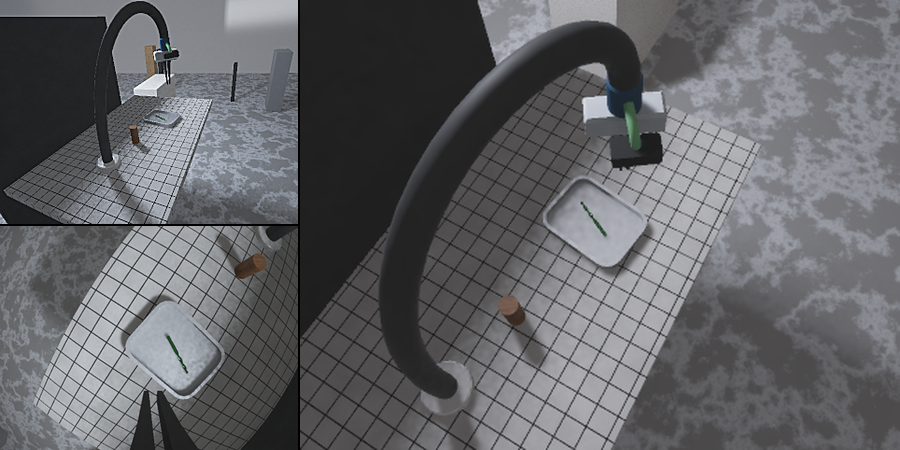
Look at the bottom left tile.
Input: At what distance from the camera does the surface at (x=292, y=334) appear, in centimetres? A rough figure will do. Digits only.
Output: 34
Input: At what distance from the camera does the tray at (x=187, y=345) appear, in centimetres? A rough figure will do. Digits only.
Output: 34
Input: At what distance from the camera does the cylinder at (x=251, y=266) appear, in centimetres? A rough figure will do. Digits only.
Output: 26
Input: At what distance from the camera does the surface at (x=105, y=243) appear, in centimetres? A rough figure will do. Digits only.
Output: 116
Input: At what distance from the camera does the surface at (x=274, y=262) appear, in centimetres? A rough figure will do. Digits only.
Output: 32
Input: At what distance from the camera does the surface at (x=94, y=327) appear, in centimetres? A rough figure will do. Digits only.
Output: 33
